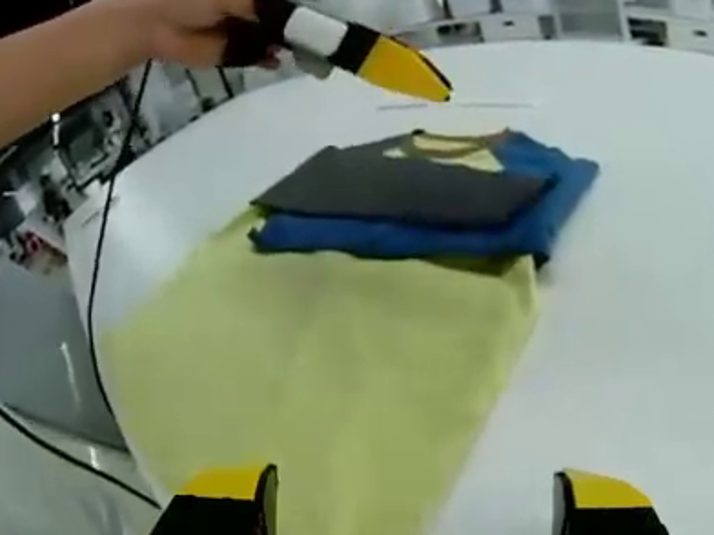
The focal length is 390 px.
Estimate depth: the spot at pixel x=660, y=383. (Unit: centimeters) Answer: 12.8 centimeters
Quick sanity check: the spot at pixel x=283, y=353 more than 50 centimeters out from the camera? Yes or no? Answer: no
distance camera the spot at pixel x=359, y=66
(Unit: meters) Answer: 0.176 meters
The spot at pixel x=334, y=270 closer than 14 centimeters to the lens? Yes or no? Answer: no
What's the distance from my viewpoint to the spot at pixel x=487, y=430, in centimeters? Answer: 15.0 centimeters
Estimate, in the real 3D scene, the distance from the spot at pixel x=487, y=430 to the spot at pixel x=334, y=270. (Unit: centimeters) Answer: 16.7 centimeters
